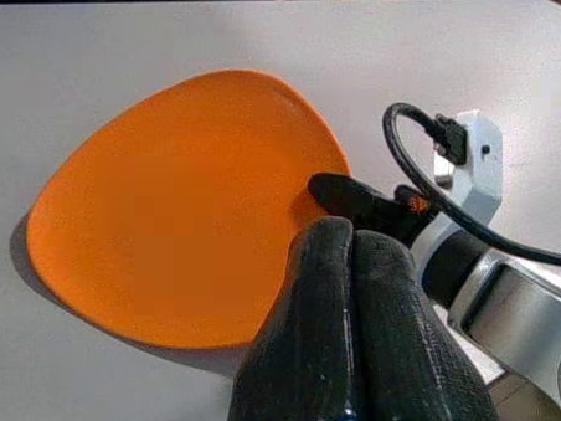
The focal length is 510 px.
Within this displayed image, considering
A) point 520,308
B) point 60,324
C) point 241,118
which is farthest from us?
point 241,118

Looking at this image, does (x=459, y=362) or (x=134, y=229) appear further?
(x=134, y=229)

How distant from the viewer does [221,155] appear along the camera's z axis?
14.17 inches

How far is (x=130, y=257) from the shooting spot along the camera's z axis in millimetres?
326

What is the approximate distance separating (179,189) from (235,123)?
62mm

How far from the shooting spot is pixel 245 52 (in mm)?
648

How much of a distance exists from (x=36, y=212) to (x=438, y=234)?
25.7 centimetres

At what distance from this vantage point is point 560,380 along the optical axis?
22.9 centimetres

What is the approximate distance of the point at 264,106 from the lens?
361mm

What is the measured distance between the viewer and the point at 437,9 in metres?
0.959

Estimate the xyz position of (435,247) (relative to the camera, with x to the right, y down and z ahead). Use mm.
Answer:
(85, 21, 275)

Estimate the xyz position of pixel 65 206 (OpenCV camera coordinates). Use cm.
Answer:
(-14.5, -0.3, 34.4)

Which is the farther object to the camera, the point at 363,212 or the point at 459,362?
the point at 363,212

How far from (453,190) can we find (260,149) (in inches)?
5.52

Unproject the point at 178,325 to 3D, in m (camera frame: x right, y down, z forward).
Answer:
(-0.060, 0.068, 0.298)

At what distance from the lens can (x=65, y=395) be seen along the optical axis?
0.259 metres

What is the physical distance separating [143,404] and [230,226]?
121mm

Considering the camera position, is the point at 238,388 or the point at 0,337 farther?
the point at 0,337

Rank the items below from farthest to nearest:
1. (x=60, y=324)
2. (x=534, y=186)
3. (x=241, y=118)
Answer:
(x=534, y=186) → (x=241, y=118) → (x=60, y=324)

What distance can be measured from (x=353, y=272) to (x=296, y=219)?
25.2 centimetres

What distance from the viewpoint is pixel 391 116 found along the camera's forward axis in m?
0.271

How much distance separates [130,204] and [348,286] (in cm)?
29.5

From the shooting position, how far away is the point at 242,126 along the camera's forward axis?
1.192 feet
